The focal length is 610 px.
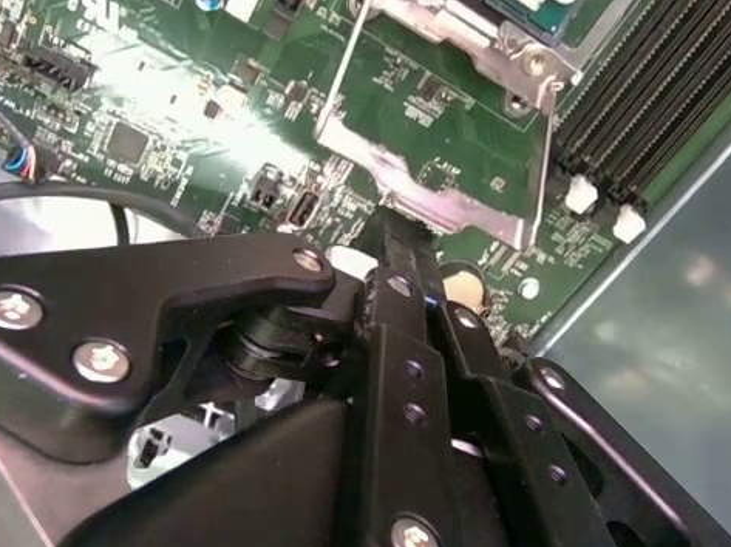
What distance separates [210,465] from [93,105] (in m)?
0.158

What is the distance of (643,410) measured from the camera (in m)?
0.182

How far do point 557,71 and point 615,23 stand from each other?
0.069 feet

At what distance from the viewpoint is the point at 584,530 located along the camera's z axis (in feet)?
0.252

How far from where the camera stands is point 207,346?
0.110m

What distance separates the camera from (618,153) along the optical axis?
0.654 feet

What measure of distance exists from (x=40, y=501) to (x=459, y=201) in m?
0.168

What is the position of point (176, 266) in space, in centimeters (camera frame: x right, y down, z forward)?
(-2.9, -0.1, 9.2)

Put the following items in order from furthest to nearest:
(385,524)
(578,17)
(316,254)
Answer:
(578,17)
(316,254)
(385,524)

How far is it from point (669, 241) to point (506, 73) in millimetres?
79

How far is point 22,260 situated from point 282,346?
4.7cm

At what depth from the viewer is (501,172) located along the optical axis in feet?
0.677

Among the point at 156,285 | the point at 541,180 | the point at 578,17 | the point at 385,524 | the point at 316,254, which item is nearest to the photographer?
the point at 385,524

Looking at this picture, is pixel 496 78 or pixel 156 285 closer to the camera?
pixel 156 285

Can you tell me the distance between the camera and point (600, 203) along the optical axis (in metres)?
0.195

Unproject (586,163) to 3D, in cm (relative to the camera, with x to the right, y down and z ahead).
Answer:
(7.2, -3.6, 20.0)

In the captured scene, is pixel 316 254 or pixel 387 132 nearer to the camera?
pixel 316 254

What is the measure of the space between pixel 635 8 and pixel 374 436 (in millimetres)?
164

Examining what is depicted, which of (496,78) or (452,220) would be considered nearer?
(496,78)

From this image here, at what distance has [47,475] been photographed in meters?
0.064

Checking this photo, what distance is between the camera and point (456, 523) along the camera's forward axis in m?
0.068

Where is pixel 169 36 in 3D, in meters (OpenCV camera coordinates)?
(-0.058, -0.071, 0.181)

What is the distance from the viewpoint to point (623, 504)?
3.98 inches
